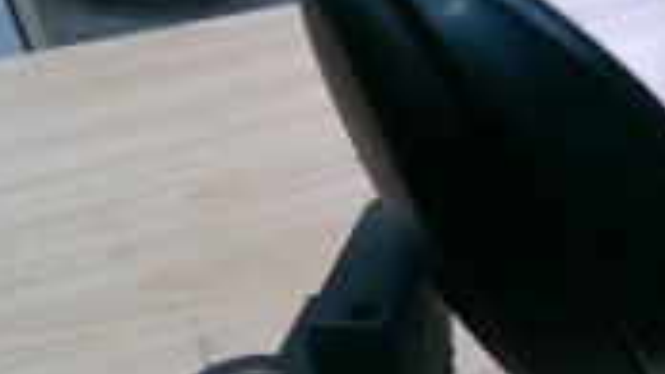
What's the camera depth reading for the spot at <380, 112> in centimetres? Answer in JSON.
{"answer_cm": 6.8}
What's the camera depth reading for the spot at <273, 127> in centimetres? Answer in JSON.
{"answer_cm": 44.8}
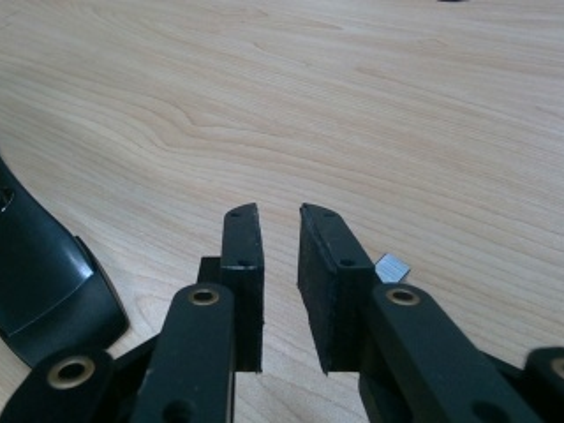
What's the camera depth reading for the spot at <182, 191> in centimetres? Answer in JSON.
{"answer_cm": 21.6}
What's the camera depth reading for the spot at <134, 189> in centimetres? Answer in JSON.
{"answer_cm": 21.8}
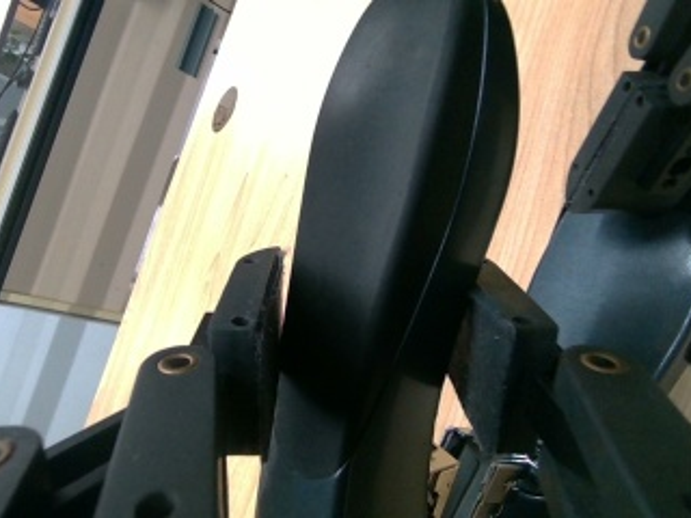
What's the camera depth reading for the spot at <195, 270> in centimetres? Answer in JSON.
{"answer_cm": 41.4}
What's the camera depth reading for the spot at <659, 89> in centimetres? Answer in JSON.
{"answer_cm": 11.9}
